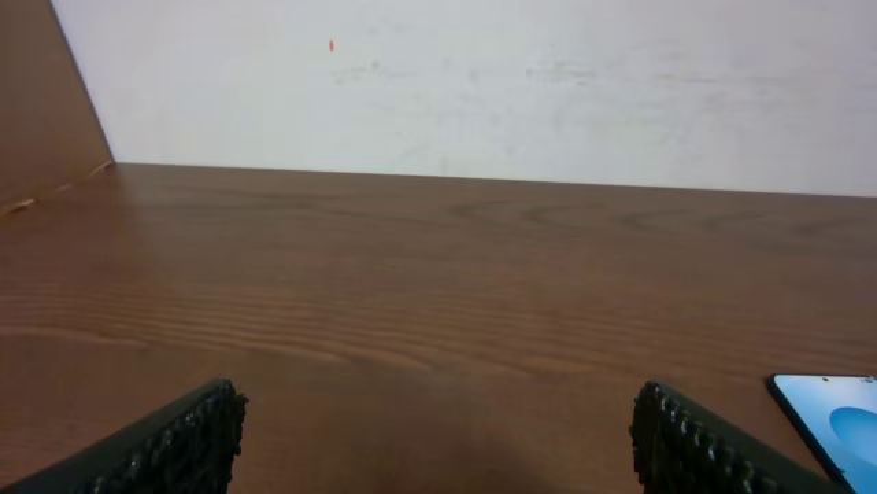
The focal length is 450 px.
Before grasping the phone, does the gripper need to go left? Write 1 for yes and 0 for no.
Answer: 0
